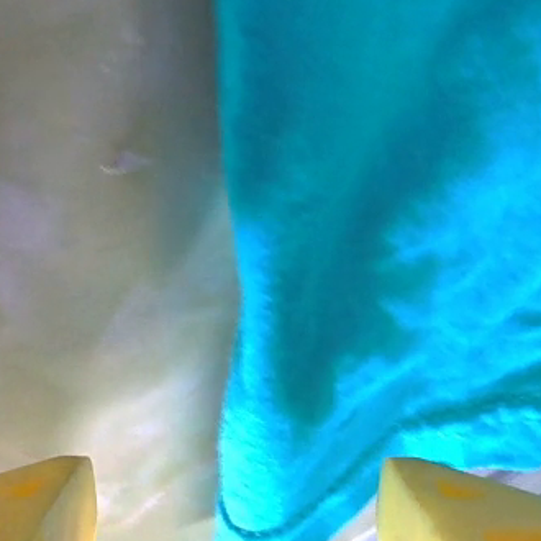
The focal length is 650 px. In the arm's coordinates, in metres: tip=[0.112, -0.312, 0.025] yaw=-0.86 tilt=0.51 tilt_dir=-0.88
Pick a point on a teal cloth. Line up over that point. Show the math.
Teal cloth: pixel (484, 63)
Spot straight below the gripper: (206, 407)
Offset right in the image ≈ 0.042 m
Offset up in the image ≈ 0.051 m
Image right, in the arm's axes = (cos(yaw), sin(yaw)) = (cos(-0.86), sin(-0.86)) = (0.652, -0.758)
Image up, in the arm's axes = (-sin(yaw), cos(yaw)) = (0.758, 0.652)
Move = offset right · image right + offset up · image up = 0.042 · (0.652, -0.758) + 0.051 · (0.758, 0.652) = (0.066, 0.001) m
New position = tip + move = (0.112, -0.312) + (0.066, 0.001) = (0.178, -0.311) m
Distance to move = √(0.066² + 0.001²) = 0.066 m
Already lined up (within 0.02 m)? 0.066 ≥ 0.02, so no
